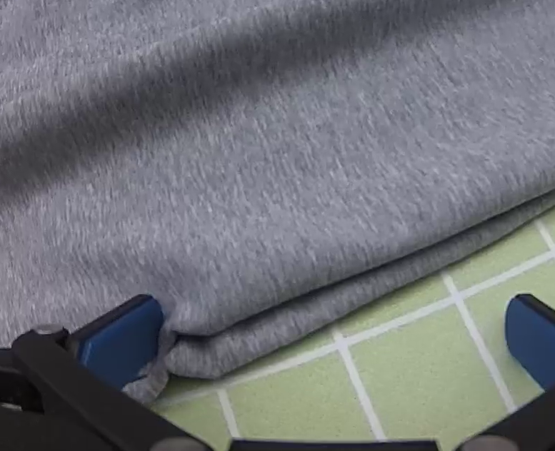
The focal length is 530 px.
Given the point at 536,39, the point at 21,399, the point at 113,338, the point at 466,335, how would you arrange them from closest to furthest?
the point at 21,399, the point at 113,338, the point at 466,335, the point at 536,39

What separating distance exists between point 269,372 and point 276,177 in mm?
63

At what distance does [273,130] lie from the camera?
185mm

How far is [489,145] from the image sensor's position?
0.547 ft

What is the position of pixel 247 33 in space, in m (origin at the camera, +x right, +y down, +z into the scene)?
(-0.012, -0.068, 0.183)

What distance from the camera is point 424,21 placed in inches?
7.72

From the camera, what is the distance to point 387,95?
0.615ft

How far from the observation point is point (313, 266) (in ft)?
0.511

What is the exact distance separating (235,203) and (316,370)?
0.192 feet

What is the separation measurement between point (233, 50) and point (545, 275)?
0.132m

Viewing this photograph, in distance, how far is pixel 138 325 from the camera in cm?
12.2

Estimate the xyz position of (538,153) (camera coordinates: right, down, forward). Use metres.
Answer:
(0.086, -0.022, 0.160)

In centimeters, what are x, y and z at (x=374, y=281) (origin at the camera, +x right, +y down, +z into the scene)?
(2.9, 1.7, 15.7)

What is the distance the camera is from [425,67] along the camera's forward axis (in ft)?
0.633

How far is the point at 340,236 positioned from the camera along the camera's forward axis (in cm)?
15.8

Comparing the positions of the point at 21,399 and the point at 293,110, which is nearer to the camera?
the point at 21,399

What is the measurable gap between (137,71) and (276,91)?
5.1 centimetres

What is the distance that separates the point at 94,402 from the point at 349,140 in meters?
0.133

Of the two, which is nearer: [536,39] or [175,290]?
[175,290]

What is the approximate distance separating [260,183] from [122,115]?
57 millimetres

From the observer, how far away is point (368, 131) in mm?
181

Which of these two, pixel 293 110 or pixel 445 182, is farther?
pixel 293 110

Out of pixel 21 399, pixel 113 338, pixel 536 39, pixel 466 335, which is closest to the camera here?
pixel 21 399
